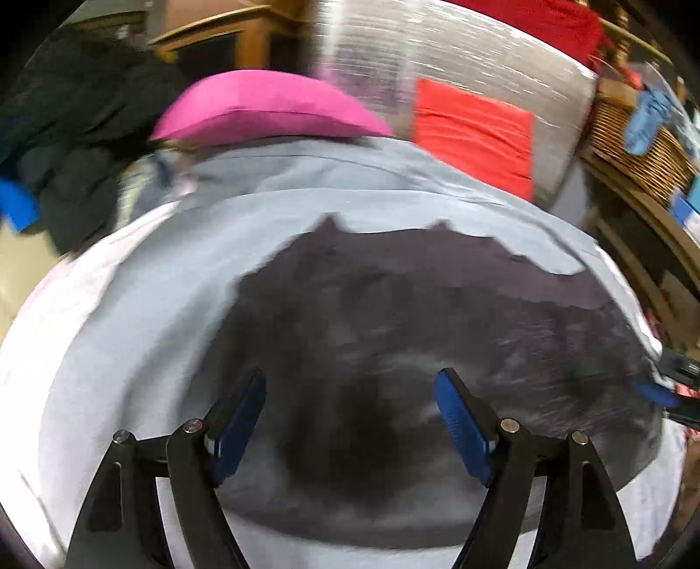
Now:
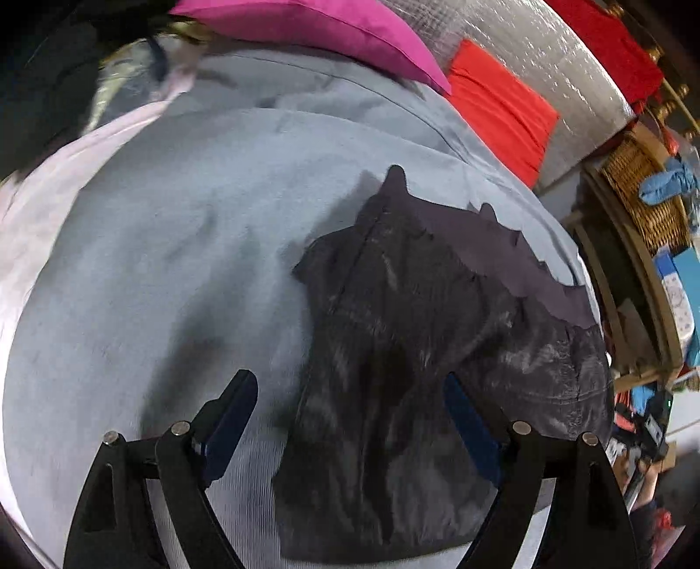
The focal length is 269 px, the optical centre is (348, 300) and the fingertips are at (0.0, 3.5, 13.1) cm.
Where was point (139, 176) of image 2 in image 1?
[158, 256]
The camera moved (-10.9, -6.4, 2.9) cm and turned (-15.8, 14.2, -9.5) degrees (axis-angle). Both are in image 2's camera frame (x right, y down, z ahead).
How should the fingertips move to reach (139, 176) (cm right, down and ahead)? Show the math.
Match in image 1: (158, 256)
Lens distortion: too large to triangulate
Depth ≈ 14.6 cm
Right of the camera ≈ -16.5 cm
Down from the camera ≈ -9.7 cm
From the fingertips = (right, down, depth) - fingertips = (-16.5, -9.7, 14.6) - (0.0, 3.5, 13.1) = (-16.5, -13.2, 1.5) cm
Would the fingertips close on that exact spot? no
